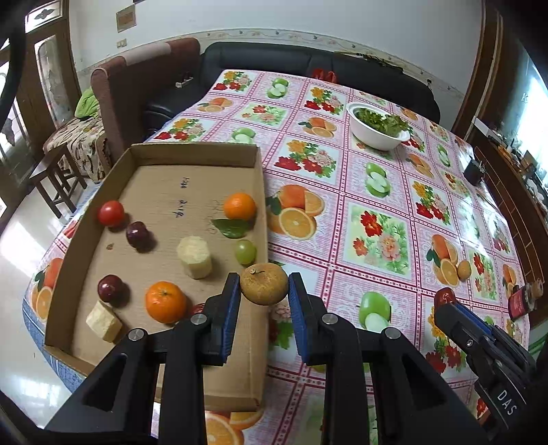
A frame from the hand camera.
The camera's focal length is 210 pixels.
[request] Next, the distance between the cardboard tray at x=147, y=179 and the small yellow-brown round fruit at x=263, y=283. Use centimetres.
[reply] Somewhere around 25.6 cm.
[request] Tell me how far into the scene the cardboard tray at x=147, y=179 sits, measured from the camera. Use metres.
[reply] Close to 0.272 m.
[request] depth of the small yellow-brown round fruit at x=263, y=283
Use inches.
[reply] Close to 4.2 in.
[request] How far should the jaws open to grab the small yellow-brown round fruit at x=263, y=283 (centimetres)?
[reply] 2.6 cm or so.
